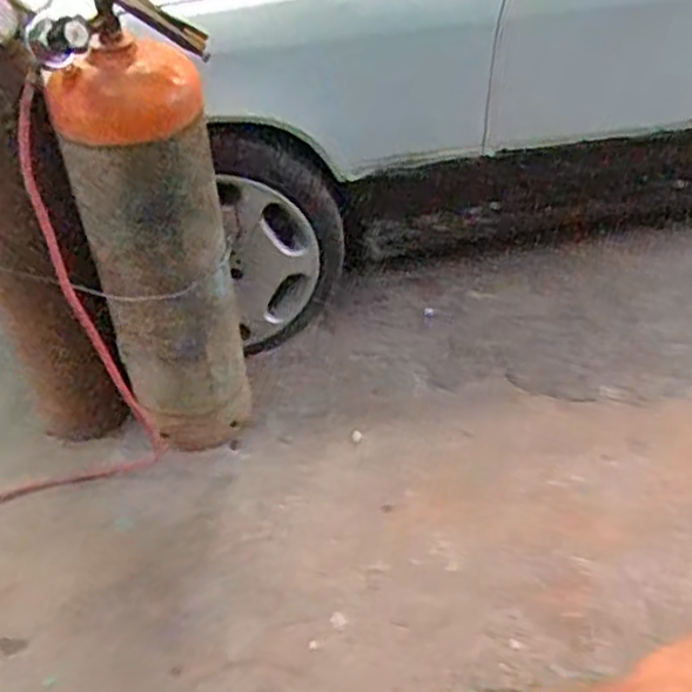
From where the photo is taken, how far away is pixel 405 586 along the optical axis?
1.614 m

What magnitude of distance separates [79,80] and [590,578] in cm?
133.7

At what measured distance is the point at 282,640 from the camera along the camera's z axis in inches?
61.13

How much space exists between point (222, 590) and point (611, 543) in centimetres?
81.3

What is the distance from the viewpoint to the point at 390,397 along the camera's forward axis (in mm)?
1904

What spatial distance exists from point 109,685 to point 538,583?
0.852 metres

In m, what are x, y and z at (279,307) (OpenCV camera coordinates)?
(-0.172, -0.100, 2.062)

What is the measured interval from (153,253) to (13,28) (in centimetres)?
48.1

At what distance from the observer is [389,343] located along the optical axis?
2119mm

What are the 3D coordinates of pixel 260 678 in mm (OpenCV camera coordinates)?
(-163, 634, 1526)

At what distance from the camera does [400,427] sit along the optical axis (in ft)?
6.120

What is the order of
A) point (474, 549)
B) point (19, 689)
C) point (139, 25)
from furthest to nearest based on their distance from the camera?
point (474, 549) → point (19, 689) → point (139, 25)

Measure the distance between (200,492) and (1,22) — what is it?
1.045 m

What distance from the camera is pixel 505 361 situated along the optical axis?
6.717 ft

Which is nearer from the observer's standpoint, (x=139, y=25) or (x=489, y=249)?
(x=139, y=25)

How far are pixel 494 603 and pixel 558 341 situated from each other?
2.517 ft

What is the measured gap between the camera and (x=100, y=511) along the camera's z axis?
1796 mm

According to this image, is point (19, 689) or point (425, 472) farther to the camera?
point (425, 472)

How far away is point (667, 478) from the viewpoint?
69.94 inches

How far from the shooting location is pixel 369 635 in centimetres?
155.5

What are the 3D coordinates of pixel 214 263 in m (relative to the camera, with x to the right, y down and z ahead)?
(-0.275, -0.172, 1.673)

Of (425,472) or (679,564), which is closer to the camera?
(679,564)

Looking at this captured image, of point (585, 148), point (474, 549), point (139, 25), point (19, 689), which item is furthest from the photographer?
point (585, 148)
